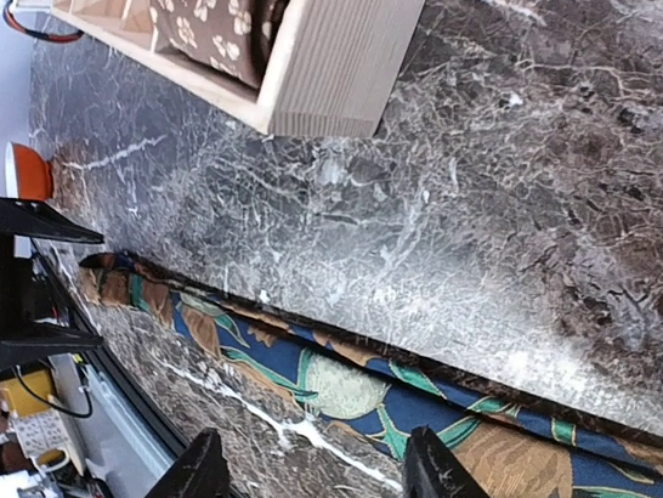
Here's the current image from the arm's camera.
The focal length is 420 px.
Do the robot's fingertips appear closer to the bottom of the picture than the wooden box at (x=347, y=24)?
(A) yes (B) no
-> A
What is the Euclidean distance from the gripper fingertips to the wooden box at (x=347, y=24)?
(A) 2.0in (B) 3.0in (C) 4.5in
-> C
